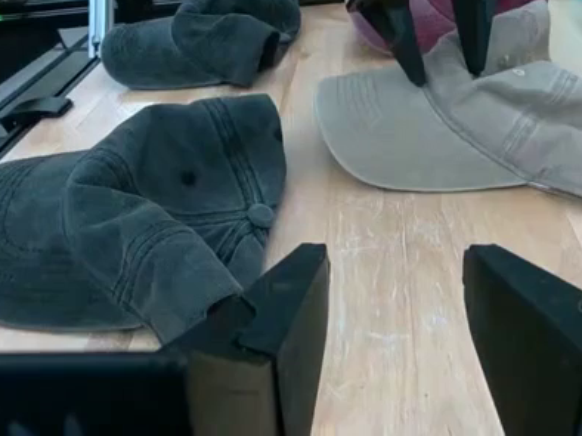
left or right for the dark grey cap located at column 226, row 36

left

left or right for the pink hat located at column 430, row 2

right

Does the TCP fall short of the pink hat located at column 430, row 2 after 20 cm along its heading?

yes

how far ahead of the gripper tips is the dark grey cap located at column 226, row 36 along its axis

36.9 cm

